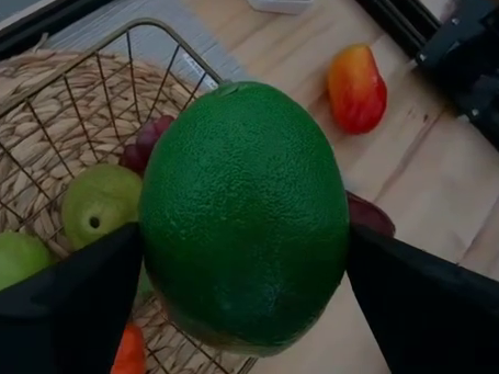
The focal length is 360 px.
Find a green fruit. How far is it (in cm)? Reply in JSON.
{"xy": [245, 205], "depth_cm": 8.7}
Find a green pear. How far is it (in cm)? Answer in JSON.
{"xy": [100, 200], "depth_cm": 25.1}
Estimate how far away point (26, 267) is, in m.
0.253
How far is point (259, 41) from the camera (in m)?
0.455
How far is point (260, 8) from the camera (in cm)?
46.0
